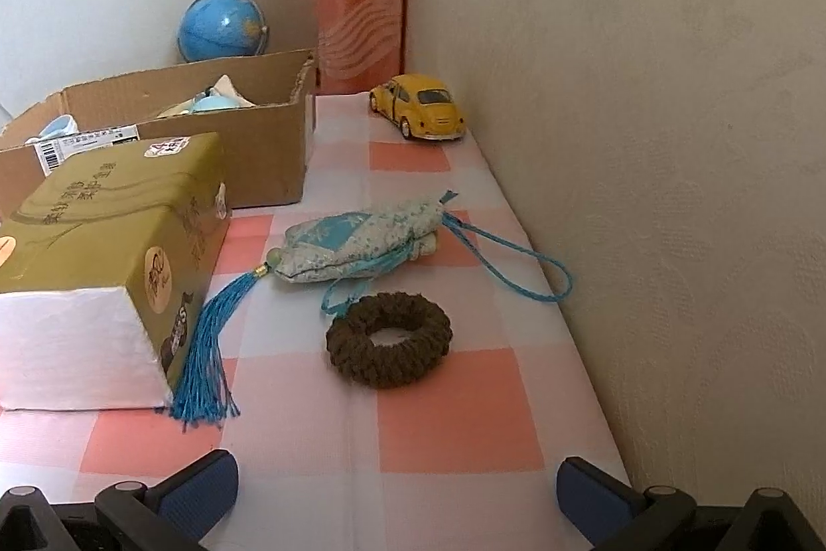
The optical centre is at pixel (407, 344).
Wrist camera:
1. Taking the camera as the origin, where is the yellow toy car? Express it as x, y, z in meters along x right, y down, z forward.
(0.014, -0.184, 0.347)
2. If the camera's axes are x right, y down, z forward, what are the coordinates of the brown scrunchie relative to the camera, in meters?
(-0.006, 0.008, 0.174)
